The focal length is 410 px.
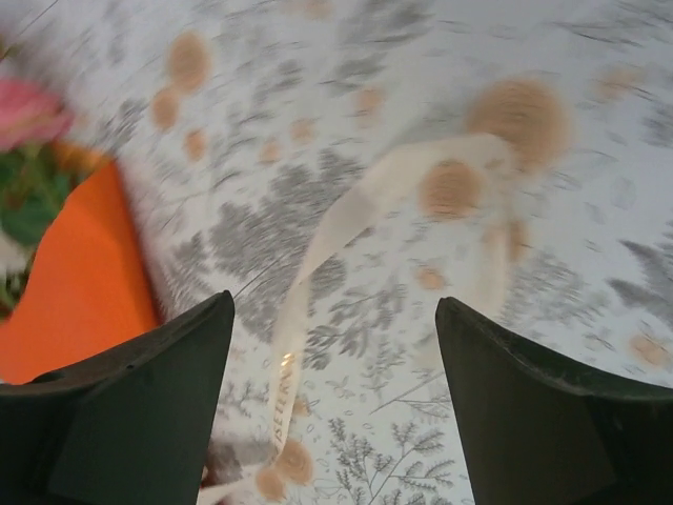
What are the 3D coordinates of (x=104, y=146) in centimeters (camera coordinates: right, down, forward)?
(-19.9, -8.8, 34.9)

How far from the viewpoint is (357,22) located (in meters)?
0.223

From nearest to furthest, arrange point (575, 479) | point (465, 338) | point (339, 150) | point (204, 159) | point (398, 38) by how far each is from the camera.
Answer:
point (575, 479), point (465, 338), point (398, 38), point (339, 150), point (204, 159)

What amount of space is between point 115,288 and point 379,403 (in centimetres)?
22.3

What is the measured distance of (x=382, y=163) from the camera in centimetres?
23.4

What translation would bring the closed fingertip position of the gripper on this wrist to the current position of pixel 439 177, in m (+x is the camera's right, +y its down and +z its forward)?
(0.055, -0.058, 0.071)

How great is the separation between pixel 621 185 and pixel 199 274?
281mm

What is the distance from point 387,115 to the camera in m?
0.226

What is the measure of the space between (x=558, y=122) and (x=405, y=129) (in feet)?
0.243

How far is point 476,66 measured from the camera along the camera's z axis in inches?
7.86

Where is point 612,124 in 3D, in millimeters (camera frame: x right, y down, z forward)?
(120, -55, 179)

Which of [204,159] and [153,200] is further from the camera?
[153,200]

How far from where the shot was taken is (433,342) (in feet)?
0.794

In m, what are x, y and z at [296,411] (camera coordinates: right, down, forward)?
(-0.032, 0.120, 0.308)

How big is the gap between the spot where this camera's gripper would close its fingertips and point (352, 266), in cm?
10.9

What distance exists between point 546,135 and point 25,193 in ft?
1.387

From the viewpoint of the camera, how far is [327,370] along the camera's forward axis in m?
0.285

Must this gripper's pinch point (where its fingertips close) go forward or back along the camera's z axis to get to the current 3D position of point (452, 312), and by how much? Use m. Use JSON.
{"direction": "back", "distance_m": 0.022}

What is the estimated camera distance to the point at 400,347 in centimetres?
25.4

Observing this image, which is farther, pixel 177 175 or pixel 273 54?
pixel 177 175

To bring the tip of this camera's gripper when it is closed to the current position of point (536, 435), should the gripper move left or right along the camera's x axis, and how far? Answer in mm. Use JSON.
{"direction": "right", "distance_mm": 37}

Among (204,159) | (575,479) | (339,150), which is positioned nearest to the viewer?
(575,479)

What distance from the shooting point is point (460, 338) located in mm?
120

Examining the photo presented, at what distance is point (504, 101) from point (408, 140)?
0.166ft

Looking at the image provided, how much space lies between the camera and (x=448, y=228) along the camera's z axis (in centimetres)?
22.4

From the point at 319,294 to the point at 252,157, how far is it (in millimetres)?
101

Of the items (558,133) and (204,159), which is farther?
(204,159)
